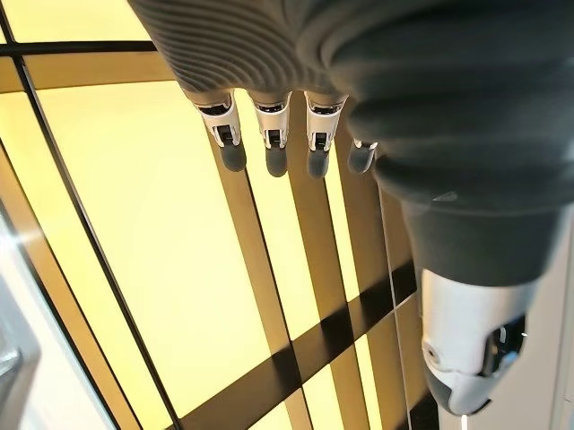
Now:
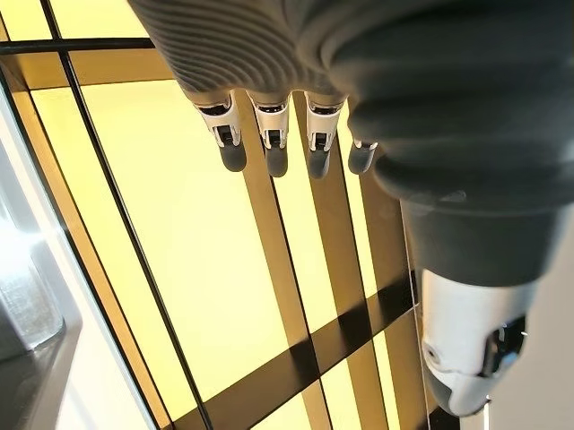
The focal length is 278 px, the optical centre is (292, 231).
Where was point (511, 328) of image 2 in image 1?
on the gripper
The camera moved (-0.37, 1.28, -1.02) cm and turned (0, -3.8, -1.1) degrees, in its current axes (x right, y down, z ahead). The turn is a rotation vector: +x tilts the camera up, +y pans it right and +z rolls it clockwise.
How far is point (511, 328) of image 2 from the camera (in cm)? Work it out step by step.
Match in image 1: it moves with the camera, so can't triangulate
Depth by eye ≈ 6.7 cm
